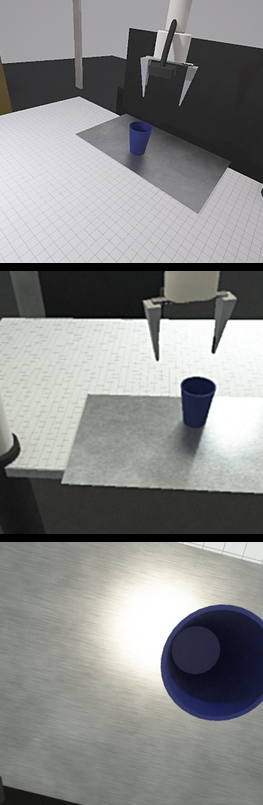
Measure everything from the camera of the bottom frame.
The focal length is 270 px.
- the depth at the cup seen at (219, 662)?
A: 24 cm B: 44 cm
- A
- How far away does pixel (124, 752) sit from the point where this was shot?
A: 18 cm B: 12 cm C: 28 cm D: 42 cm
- C
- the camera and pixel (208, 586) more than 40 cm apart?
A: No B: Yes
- A
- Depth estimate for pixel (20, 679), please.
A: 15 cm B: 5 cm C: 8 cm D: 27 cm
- D
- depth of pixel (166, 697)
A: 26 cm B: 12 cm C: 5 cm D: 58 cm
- A
